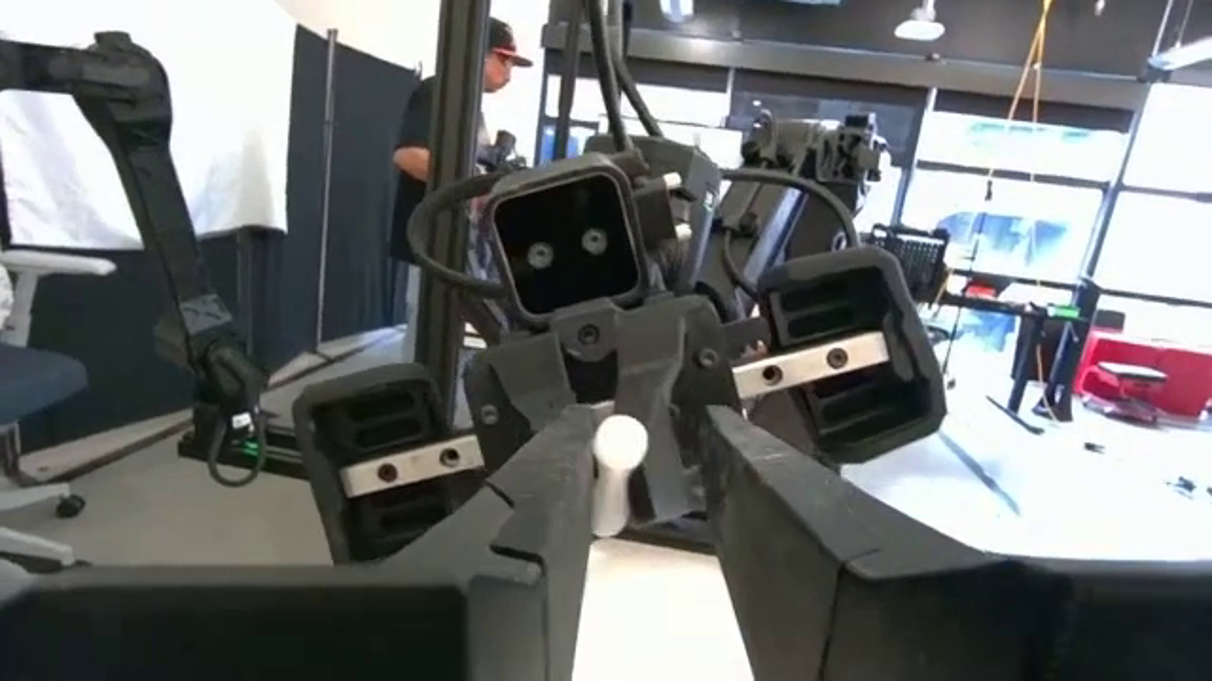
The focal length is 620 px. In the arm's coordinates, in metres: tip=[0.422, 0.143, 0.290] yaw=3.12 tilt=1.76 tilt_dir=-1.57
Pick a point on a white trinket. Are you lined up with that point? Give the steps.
White trinket: at (620, 451)
Spot straight below the gripper: (651, 508)
Gap right in the image ≈ -0.007 m
Gap up in the image ≈ -0.005 m, after correcting for the viewing angle (in raw pixels, the point is above the landing spot)
Image right, in the arm's axes = (cos(yaw), sin(yaw)) = (cos(3.12), sin(3.12)) = (-1.000, 0.022)
Image up, in the arm's axes = (-sin(yaw), cos(yaw)) = (-0.022, -1.000)
Move = gap right × image right + gap up × image up = -0.007 × (-1.000, 0.022) + (-0.005) × (-0.022, -1.000) = (0.007, 0.005) m
New position = tip + move = (0.422, 0.143) + (0.007, 0.005) = (0.429, 0.148) m
Distance to move = √(0.007² + 0.005²) = 0.009 m
Lined up (within 0.02 m)? 0.009 < 0.02, so yes
